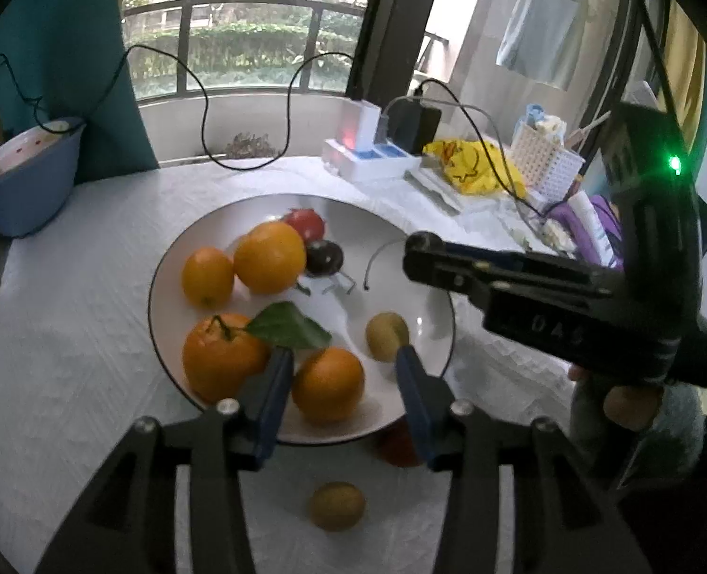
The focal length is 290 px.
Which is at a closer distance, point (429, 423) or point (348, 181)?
point (429, 423)

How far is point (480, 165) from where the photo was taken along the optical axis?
28.9 cm

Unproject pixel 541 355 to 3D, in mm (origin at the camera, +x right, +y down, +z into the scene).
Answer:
(156, 57, 198)

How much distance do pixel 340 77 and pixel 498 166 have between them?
178.1 cm

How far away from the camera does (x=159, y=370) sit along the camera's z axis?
5.04 inches

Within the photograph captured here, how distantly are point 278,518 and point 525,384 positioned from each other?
0.18 meters

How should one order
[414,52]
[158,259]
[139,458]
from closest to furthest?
[139,458]
[158,259]
[414,52]

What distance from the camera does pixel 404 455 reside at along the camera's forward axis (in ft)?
0.38

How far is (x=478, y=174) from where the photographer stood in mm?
288

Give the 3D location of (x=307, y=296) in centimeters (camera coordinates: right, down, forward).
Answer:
(-2.9, 0.6, 18.2)

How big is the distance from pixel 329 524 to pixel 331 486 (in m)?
0.02

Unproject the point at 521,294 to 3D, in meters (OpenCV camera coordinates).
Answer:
(0.057, 0.003, 0.086)

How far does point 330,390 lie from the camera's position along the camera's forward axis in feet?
0.36

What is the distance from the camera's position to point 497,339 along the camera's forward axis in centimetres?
19.9

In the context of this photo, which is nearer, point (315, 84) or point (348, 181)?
point (348, 181)

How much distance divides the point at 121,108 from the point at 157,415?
0.903ft

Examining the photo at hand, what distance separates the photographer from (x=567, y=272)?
0.436 ft

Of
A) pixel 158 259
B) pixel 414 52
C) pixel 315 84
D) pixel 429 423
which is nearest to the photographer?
pixel 429 423

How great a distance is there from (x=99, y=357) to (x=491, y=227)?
0.38 metres

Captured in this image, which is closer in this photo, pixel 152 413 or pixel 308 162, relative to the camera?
pixel 152 413

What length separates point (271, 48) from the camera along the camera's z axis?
1233mm

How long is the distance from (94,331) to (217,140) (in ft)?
5.46

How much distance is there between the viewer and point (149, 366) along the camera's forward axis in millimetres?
127
